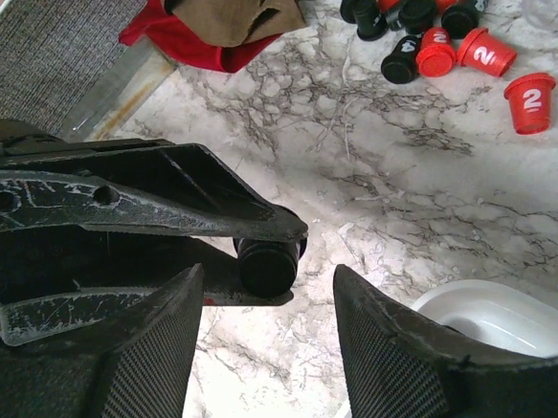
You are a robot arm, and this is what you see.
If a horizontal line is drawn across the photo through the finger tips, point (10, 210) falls above it.
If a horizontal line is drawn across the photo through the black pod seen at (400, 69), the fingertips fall below it.
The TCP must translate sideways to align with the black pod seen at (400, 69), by 5.2 inches to the right.
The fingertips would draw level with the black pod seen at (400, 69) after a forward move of 11.2 inches.
